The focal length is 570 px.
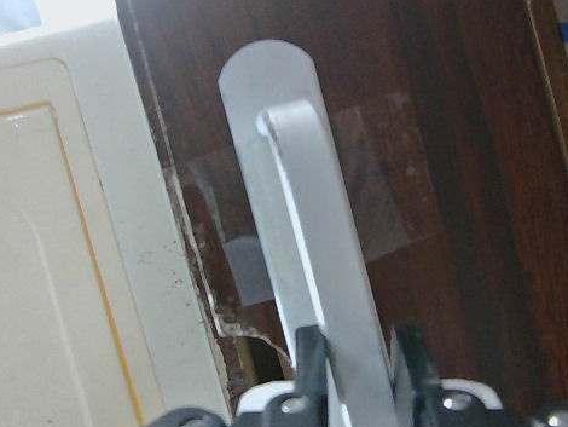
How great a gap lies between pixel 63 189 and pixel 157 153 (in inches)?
1.78

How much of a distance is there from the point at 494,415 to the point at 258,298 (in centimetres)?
10.5

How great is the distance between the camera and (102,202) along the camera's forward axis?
0.871ft

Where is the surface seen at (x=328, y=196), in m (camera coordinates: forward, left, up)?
(0.147, -0.012, 0.004)

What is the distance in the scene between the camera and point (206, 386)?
27.0 centimetres

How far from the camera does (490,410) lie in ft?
0.347

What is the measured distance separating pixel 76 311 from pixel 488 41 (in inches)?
9.17

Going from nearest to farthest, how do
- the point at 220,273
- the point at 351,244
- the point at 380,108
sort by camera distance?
the point at 351,244, the point at 220,273, the point at 380,108

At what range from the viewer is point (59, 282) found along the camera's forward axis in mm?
266

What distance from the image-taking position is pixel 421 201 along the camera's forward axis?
0.875ft

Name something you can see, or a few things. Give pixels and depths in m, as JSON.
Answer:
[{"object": "handle", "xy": [297, 198], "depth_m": 0.147}]

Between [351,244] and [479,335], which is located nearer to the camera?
[351,244]

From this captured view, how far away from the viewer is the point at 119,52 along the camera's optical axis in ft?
0.868

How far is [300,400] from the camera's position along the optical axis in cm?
11.1

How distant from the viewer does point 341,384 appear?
0.492 feet

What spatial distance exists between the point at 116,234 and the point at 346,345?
15.2 cm

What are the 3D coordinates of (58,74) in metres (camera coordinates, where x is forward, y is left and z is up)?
(0.264, 0.102, 0.063)

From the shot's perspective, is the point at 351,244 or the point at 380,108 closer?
the point at 351,244
